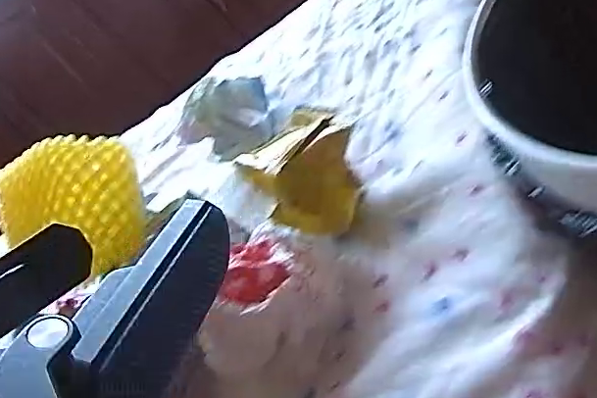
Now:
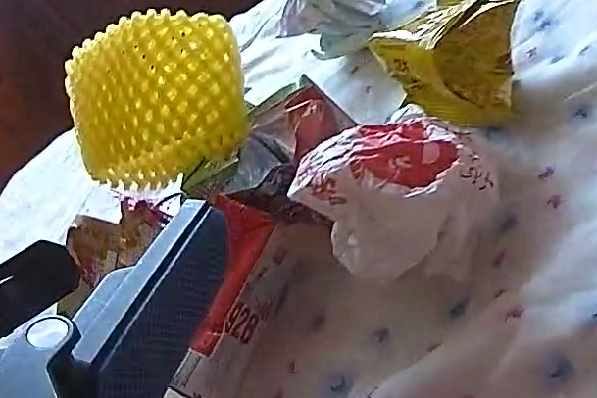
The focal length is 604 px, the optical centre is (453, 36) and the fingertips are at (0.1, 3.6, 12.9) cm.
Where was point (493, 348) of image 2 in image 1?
out of view
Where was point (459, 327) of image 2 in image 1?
out of view
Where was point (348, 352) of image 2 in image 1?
out of view
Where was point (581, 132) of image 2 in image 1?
[408, 244]
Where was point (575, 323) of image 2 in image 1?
out of view
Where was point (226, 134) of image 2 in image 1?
[128, 244]
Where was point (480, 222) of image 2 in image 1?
[321, 324]
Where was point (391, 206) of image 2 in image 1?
[233, 321]
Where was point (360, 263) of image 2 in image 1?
[218, 363]
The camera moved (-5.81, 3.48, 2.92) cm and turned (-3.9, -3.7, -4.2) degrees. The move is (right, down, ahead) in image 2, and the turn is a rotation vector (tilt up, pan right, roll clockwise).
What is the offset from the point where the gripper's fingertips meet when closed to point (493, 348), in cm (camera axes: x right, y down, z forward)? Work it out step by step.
Match in image 1: out of view, so can't triangulate
Estimated depth ≈ 16.8 cm
Right of the camera ≈ 1.2 cm
Down from the camera ≈ 9.6 cm
Offset = (right, down, depth) − fingertips = (1.2, 9.6, 16.8) − (0.1, 3.6, 12.9) = (1.1, 6.0, 3.9) cm
Would the fingertips close on that exact spot? no
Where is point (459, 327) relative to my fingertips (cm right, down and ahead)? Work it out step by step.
Match in image 1: out of view, so can't triangulate
Estimated depth ≈ 18.2 cm
Right of the camera ≈ 0.2 cm
Down from the camera ≈ 9.6 cm
Offset = (right, down, depth) − fingertips = (0.2, 9.6, 18.2) − (0.1, 3.6, 12.9) = (0.1, 6.0, 5.3) cm
Would the fingertips close on that exact spot? no
